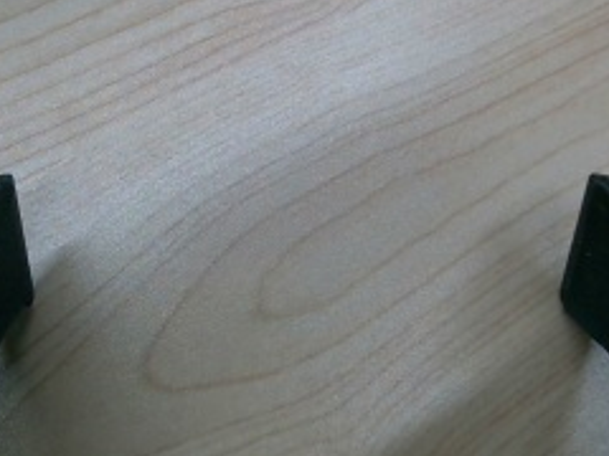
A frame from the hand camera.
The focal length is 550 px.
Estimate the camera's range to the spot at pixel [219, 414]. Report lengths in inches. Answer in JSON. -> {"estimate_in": 3.7}
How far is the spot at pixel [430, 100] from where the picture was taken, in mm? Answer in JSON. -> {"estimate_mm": 120}
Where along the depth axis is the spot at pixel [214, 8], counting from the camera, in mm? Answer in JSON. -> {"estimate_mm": 123}
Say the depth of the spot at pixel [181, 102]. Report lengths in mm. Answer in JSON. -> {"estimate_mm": 114}
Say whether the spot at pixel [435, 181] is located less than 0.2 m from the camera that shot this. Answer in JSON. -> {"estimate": true}
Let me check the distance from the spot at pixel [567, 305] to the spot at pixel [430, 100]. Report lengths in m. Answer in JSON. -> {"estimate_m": 0.049}
